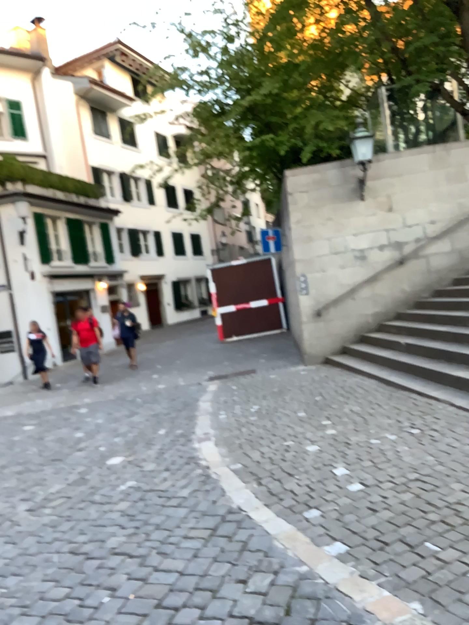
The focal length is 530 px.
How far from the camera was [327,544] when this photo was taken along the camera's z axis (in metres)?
2.86

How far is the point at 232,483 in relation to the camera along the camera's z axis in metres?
4.05

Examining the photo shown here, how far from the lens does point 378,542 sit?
9.16 ft

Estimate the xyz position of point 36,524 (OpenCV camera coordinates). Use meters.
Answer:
(-1.40, 1.56, 3.74)

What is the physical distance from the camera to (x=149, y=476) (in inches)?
177

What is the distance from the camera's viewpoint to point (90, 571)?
296 centimetres

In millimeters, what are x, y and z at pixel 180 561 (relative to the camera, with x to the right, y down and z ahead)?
(-291, 1414, 2908)

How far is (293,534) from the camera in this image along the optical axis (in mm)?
3039

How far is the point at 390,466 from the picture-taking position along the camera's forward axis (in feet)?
12.5

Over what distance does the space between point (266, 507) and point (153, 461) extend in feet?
5.62

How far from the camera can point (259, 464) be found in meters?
4.38

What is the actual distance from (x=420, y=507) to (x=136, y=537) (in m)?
1.74

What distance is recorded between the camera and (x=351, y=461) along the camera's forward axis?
4.03 m

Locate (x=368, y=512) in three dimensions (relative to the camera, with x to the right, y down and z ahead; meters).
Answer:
(0.81, 1.24, 3.15)
